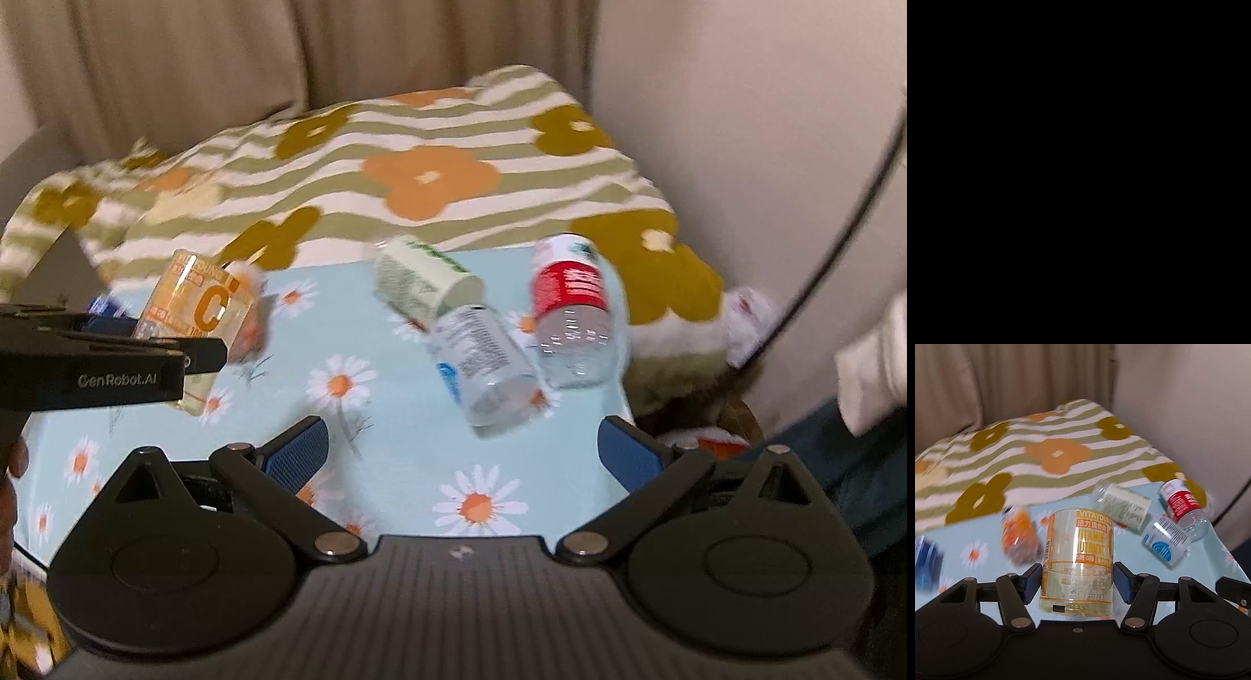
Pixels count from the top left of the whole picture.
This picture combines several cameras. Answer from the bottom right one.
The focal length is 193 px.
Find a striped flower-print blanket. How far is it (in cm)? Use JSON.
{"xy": [1041, 447], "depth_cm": 83.4}
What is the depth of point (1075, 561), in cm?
12.9
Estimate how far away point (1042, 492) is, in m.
0.653
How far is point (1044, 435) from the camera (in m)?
0.930
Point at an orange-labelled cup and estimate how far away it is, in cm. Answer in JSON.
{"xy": [1020, 538], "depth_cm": 28.1}
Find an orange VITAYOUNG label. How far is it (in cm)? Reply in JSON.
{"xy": [1079, 561], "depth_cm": 12.9}
